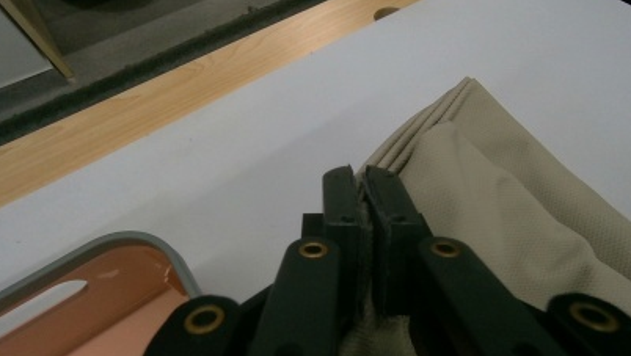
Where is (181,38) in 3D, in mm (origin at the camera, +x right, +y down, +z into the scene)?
(-517, -539, 1315)

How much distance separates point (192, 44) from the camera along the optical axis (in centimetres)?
129.9

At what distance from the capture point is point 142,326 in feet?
0.812

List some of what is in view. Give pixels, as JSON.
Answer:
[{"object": "cloth", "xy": [499, 223]}]

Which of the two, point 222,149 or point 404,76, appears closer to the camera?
point 222,149

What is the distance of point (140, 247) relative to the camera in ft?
0.650

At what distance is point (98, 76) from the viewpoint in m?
1.217

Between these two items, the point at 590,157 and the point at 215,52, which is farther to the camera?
the point at 215,52

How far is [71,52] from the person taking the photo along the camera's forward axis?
4.199 feet

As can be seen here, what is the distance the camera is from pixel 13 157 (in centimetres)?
35.1

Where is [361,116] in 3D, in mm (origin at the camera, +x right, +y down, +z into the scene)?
(47, -63, 347)

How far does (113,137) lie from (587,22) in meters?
0.582

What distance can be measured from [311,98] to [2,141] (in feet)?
4.035

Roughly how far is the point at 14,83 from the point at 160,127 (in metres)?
1.122

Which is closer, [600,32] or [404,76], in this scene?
[404,76]

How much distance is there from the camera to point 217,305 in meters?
0.061

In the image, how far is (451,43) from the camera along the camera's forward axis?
1.321 ft

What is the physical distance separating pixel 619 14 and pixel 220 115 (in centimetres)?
51.3
